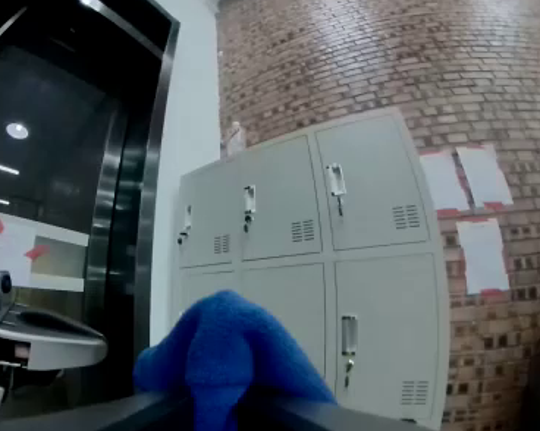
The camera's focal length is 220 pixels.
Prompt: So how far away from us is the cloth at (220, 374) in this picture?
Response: 7.2 cm

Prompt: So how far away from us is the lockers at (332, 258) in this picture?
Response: 62.8 cm

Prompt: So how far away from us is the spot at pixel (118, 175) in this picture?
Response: 92.7 cm

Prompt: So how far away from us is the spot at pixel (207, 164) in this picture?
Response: 95.2 cm

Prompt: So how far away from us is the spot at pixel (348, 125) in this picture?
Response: 76.4 cm

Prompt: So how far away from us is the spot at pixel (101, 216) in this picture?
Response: 80.5 cm

